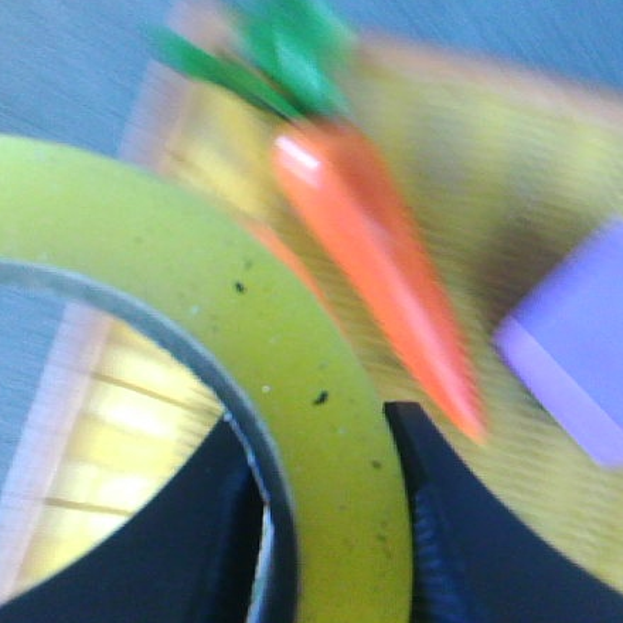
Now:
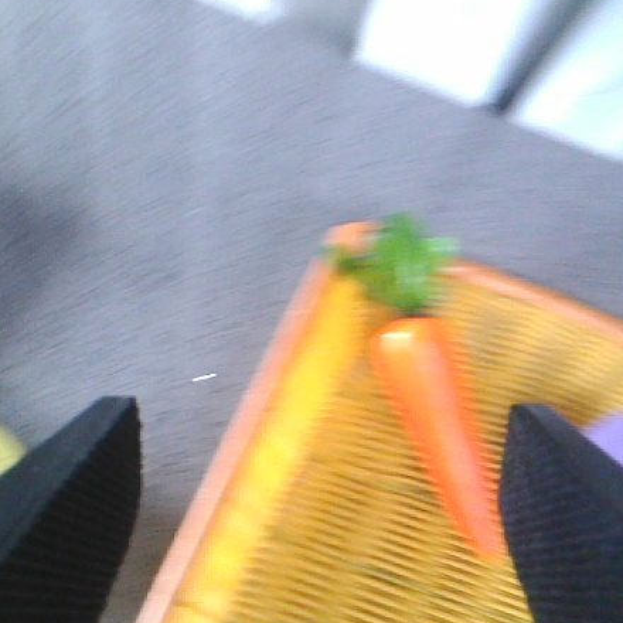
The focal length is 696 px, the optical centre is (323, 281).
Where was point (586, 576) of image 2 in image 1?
on the gripper
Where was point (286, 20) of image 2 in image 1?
out of view
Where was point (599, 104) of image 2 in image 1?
out of view
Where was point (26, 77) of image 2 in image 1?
out of view
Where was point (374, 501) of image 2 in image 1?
hidden
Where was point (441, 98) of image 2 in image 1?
out of view
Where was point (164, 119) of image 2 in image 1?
out of view
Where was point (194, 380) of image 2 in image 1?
hidden
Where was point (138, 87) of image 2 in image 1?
out of view
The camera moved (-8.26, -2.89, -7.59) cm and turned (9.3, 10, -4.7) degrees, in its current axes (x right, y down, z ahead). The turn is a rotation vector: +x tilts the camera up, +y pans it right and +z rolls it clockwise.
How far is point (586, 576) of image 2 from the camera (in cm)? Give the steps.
Same point in image 1: it moves with the camera, so can't triangulate
Depth ≈ 9.1 cm
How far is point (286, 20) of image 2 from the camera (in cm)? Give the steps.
Same point in image 1: out of view, so can't triangulate
Depth ≈ 53.5 cm
